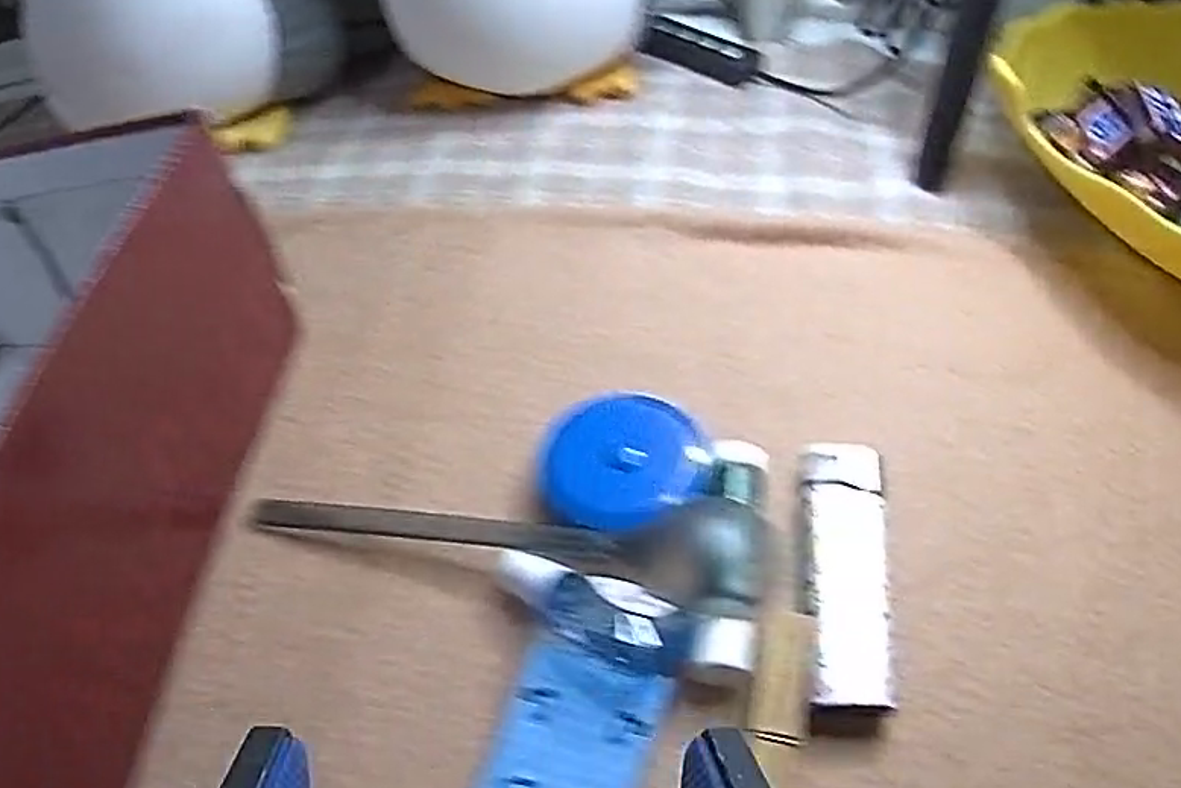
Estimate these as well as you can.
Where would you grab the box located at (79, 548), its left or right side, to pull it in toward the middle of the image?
right
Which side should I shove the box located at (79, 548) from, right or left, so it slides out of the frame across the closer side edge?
right
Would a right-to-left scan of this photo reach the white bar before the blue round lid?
yes
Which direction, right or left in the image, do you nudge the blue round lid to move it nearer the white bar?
right
